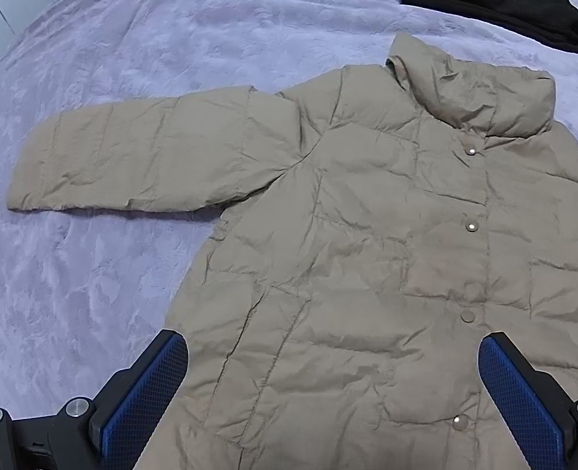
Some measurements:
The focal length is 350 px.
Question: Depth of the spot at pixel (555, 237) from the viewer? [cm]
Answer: Maybe 32.0 centimetres.

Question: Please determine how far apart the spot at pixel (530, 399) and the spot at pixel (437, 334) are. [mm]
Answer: About 231 millimetres.

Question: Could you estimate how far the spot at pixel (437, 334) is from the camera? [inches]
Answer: I'd say 11.2 inches.

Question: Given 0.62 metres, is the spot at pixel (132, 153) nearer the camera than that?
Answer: yes

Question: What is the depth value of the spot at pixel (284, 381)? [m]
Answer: Depth: 0.284 metres.

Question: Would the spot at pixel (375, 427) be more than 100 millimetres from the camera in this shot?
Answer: yes

